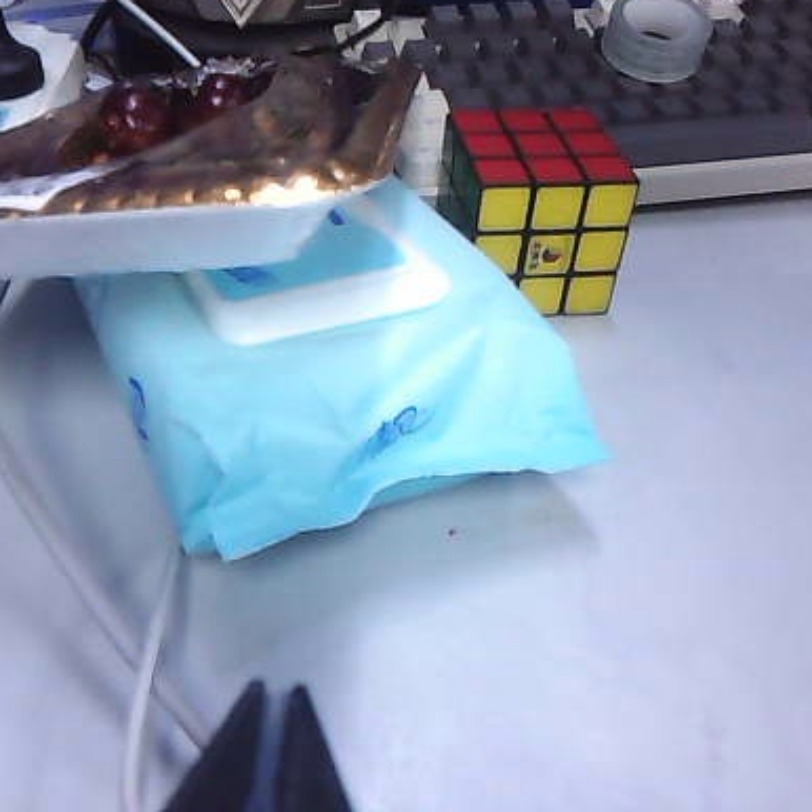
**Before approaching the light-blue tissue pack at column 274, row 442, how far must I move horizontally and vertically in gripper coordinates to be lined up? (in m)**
0.016 meters left; 0.067 meters down

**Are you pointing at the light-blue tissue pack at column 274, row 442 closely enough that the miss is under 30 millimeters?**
nope

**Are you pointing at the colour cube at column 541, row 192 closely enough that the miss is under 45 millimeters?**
nope

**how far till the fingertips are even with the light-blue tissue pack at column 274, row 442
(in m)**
0.129 meters

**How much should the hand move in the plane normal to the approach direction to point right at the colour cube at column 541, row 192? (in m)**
0.064 meters right; 0.041 meters down

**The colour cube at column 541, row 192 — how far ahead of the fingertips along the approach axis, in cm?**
23.3 centimeters

